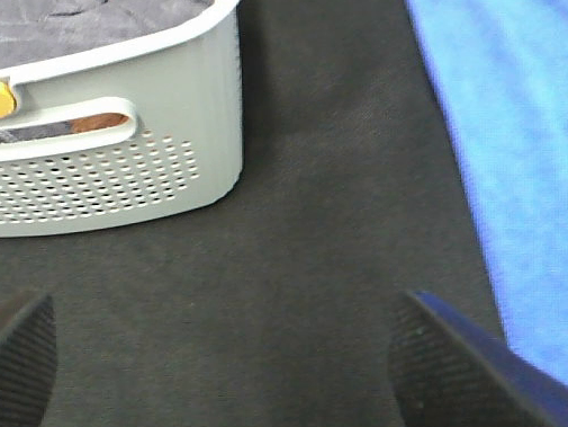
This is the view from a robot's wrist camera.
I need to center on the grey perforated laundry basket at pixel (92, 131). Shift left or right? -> left
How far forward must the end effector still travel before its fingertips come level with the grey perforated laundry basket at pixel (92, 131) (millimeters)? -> 203
